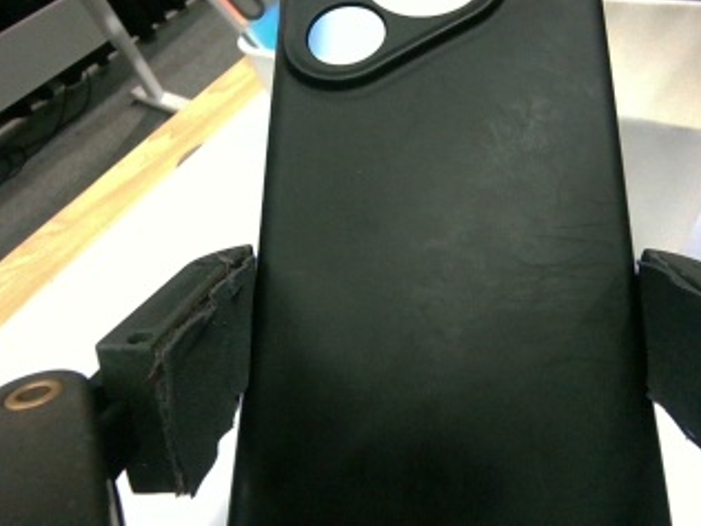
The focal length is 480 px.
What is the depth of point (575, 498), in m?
0.08
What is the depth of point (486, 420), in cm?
8.4
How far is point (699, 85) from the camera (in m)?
0.25
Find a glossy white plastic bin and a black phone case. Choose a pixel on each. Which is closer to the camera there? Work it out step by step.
Glossy white plastic bin: pixel (691, 74), depth ~ 25.3 cm
Black phone case: pixel (446, 409), depth ~ 8.5 cm
Comparison: 8.5 < 25.3
Closer to the camera: black phone case
